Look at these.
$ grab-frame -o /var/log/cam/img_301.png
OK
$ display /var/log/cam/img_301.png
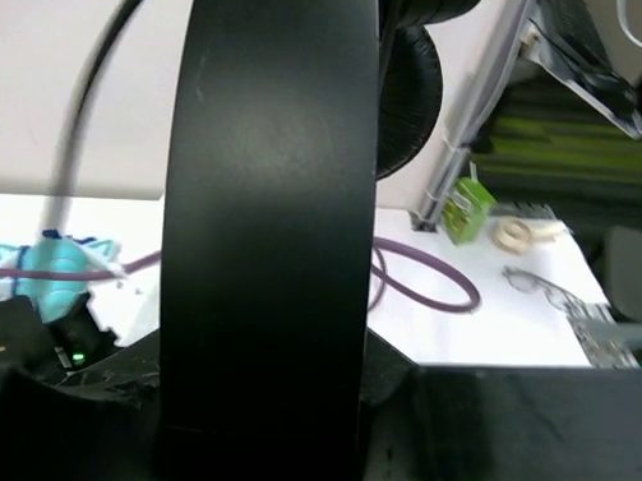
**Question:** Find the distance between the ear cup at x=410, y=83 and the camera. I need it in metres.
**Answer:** 0.152 metres

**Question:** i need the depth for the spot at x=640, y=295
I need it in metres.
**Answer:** 1.395 metres

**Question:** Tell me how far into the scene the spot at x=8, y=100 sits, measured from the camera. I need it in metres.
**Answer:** 0.729 metres

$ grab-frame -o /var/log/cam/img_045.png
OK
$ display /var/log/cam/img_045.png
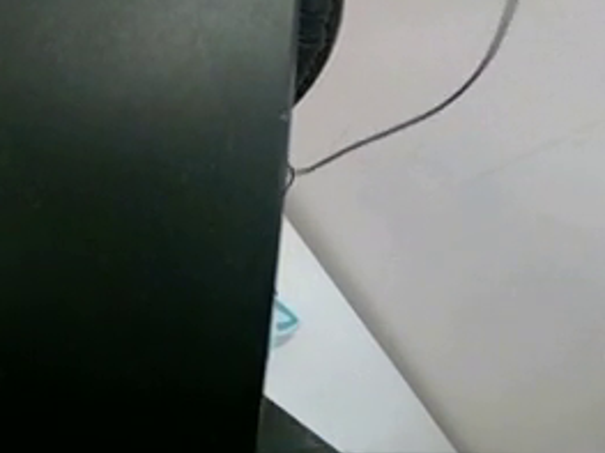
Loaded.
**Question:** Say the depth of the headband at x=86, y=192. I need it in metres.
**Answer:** 0.060 metres

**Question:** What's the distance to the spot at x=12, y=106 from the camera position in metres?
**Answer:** 0.060 metres

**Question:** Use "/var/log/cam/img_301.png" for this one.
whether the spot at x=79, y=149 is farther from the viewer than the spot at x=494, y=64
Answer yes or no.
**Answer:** Yes

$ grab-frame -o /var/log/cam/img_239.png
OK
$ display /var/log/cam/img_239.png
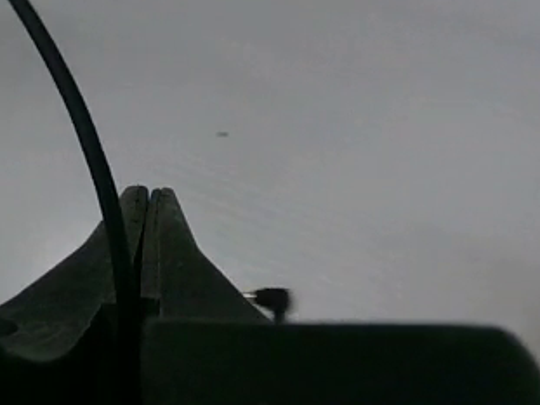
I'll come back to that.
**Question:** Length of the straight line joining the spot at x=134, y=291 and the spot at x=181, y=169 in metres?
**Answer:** 0.219 metres

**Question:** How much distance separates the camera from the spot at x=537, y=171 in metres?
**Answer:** 0.285 metres

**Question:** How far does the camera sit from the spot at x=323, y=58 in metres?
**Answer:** 0.319 metres

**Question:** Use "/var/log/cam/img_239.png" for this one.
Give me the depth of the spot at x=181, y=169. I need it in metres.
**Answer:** 0.306 metres

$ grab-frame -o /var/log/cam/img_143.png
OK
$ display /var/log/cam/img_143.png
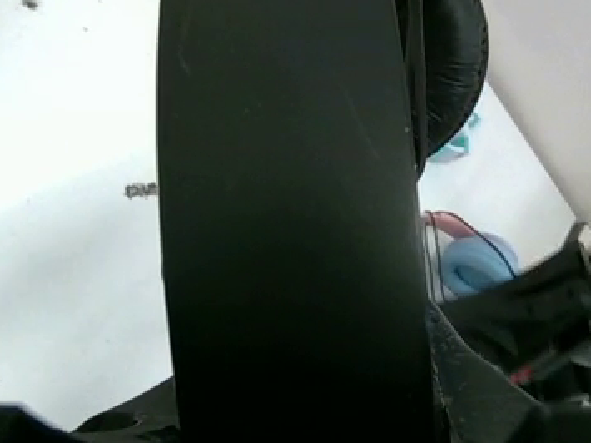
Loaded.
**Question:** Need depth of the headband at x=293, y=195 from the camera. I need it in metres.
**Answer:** 0.059 metres

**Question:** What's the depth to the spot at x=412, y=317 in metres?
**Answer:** 0.060 metres

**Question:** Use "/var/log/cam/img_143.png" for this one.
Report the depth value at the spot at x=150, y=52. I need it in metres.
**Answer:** 0.596 metres

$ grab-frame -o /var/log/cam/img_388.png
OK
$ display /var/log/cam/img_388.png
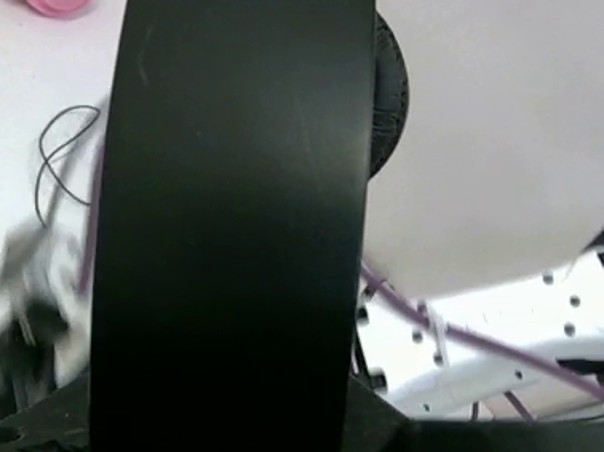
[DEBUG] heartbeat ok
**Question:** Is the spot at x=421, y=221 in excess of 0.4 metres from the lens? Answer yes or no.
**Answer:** Yes

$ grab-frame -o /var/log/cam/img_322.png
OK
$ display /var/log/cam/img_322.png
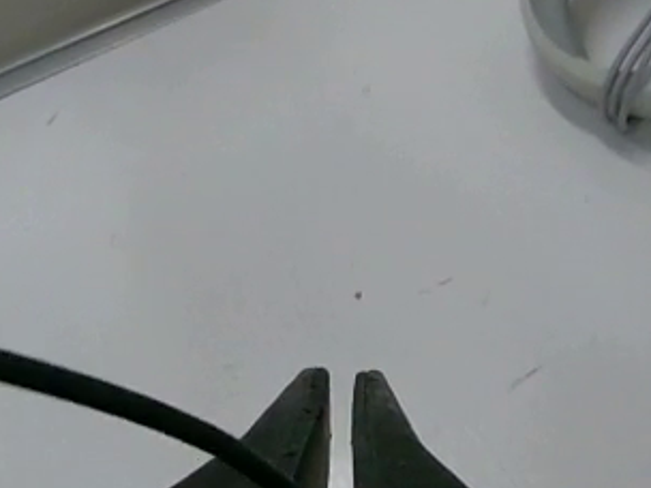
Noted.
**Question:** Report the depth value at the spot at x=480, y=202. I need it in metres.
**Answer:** 0.420 metres

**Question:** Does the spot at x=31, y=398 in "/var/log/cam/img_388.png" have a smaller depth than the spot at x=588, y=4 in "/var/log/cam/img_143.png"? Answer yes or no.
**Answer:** Yes

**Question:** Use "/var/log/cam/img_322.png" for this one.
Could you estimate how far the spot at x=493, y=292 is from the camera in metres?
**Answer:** 0.382 metres

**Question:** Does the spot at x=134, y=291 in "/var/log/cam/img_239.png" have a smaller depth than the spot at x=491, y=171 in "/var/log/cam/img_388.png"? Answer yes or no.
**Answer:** Yes

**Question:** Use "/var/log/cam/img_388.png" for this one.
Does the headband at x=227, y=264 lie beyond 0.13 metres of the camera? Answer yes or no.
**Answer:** No

